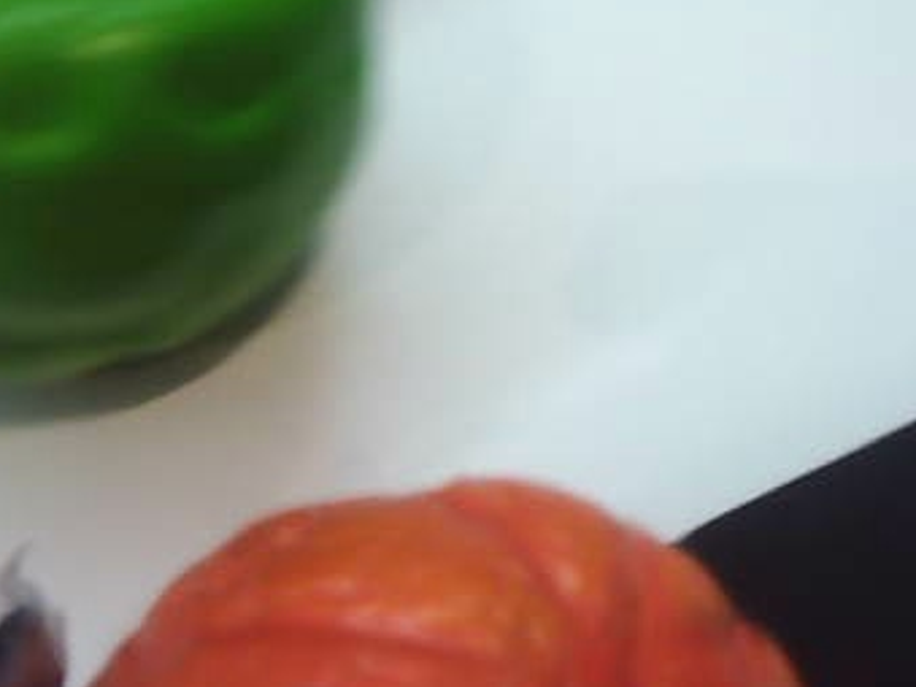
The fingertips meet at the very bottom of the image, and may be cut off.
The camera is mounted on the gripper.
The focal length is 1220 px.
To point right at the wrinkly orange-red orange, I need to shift three millimetres to the left and eight millimetres up.
